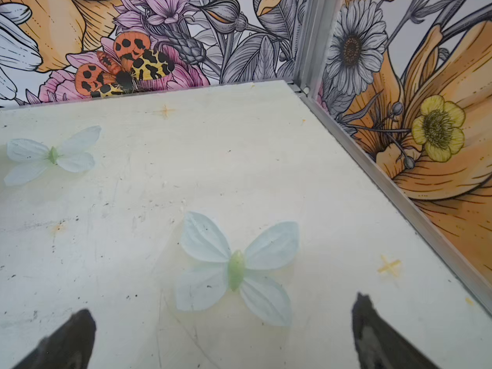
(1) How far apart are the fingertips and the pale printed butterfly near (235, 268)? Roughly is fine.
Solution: 11 centimeters away.
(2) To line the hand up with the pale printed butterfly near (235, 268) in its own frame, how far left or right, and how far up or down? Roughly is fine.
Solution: It's 1 centimeter right and 7 centimeters down in the gripper's frame.
